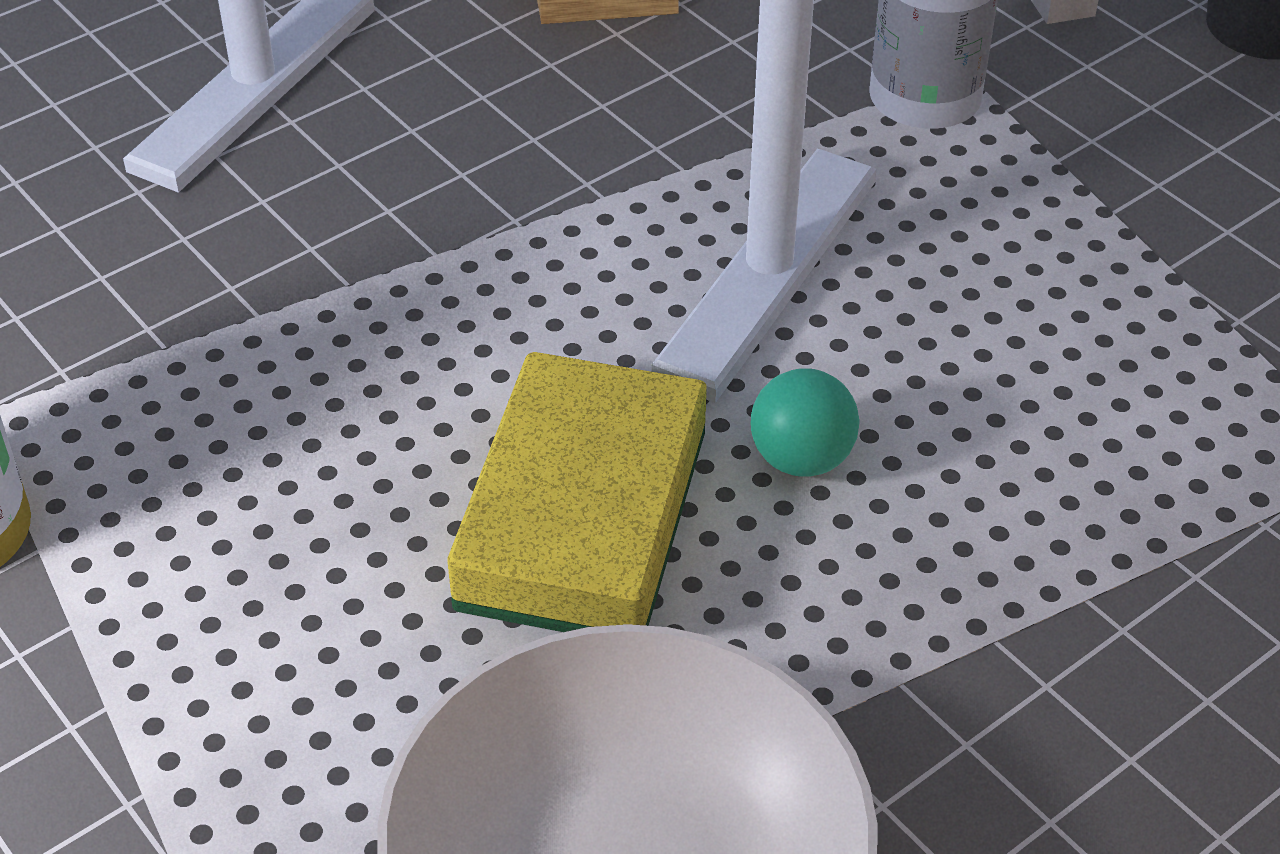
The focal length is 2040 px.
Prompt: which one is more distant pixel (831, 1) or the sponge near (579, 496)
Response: Pixel (831, 1)

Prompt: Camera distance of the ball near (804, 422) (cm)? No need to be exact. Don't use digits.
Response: Seventy-eight centimetres

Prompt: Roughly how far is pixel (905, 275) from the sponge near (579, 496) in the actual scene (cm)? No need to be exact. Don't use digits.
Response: Twenty-one centimetres

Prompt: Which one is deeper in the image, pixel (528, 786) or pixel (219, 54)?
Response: Pixel (219, 54)

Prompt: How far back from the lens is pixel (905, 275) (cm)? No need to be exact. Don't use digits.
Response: Ninety centimetres

